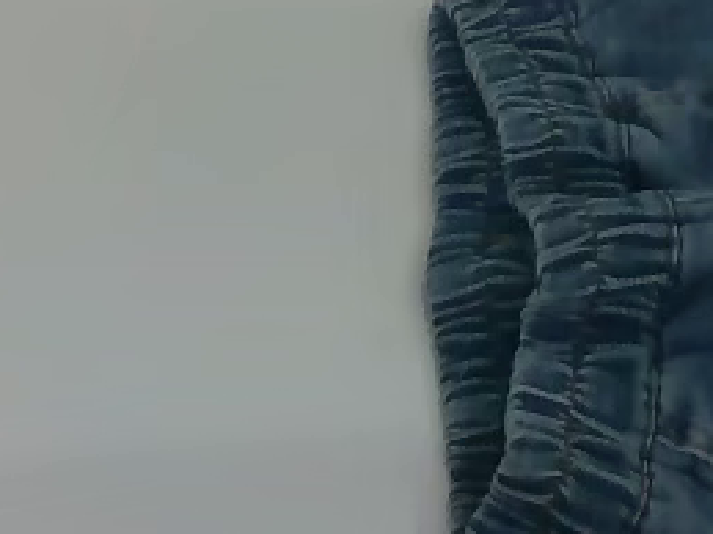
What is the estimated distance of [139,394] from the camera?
20.53 inches

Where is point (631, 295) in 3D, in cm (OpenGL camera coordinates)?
(8.6, -0.9, -52.4)

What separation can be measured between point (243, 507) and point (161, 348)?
0.06 metres

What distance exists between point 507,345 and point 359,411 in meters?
0.05

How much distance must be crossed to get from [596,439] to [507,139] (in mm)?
123

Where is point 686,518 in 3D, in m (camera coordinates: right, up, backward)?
(0.095, -0.072, -0.482)

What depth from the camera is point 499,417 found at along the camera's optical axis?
509mm

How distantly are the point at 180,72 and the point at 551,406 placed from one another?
193mm

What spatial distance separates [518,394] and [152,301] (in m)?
0.12

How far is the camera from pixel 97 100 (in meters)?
0.59

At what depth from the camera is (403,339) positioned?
0.54m

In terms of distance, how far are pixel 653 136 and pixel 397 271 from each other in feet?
0.32

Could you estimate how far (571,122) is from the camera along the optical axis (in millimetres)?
574

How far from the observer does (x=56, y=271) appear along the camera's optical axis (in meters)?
0.55

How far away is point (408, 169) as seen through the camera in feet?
1.90

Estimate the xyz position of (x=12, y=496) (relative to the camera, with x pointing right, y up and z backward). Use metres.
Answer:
(-0.102, -0.068, -0.497)

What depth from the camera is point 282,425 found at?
517mm

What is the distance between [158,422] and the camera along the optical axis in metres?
0.52
